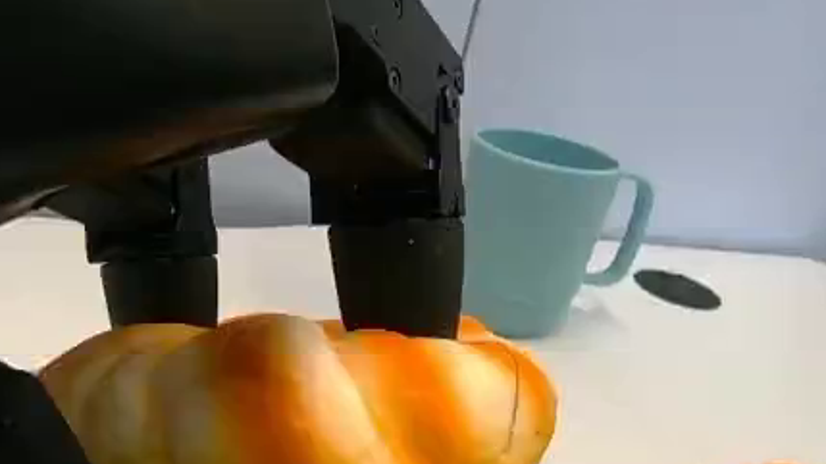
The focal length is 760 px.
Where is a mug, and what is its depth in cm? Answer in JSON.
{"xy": [542, 187], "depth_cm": 31.9}
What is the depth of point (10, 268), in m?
0.373
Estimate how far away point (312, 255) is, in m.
0.439
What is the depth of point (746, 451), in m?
0.309
